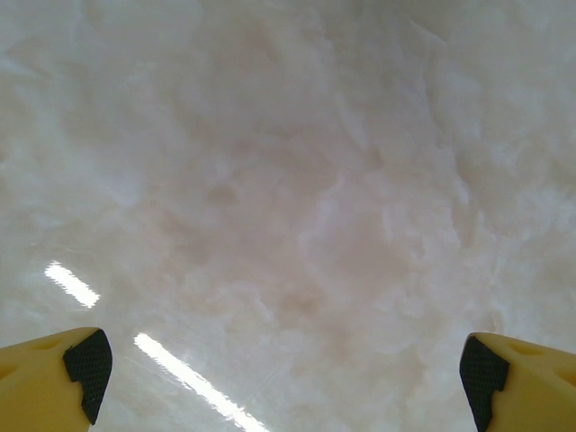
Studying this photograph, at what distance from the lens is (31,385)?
0.220 feet

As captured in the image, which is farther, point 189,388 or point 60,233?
point 189,388

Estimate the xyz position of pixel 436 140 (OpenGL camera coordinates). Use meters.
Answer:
(0.080, 0.041, -0.183)

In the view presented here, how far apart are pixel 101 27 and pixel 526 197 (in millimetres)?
231

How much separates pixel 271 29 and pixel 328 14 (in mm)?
28

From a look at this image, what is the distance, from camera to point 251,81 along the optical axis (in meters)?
0.163

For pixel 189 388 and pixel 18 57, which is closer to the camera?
pixel 18 57

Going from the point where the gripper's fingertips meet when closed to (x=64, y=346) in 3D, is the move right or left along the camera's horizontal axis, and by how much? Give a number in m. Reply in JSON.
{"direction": "left", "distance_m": 0.050}

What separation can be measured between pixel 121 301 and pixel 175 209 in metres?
0.051

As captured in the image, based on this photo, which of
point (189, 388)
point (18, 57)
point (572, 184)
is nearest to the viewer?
point (18, 57)

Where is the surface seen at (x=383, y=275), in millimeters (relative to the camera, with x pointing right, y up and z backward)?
(54, -30, -189)

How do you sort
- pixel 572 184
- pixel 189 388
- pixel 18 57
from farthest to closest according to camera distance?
pixel 572 184
pixel 189 388
pixel 18 57

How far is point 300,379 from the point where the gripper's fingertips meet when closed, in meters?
0.110

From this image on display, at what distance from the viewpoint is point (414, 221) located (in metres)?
0.188

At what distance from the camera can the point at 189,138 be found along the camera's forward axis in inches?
6.36

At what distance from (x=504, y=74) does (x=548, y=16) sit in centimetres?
3.7

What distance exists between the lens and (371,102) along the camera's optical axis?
6.85 inches

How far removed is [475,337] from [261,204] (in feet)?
0.356

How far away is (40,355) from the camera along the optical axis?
0.075m

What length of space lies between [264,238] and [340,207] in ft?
0.137

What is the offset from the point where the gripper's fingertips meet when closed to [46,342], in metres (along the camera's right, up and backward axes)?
(-0.056, 0.005, 0.012)

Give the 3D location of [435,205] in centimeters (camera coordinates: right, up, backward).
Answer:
(8.2, 0.7, -18.8)

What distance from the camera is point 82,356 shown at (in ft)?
0.272

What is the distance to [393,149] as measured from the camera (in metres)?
0.180

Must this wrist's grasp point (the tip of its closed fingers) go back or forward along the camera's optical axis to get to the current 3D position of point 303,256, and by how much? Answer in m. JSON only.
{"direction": "forward", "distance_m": 0.086}

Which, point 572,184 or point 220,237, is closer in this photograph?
point 220,237

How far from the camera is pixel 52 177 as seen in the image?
15.4 centimetres
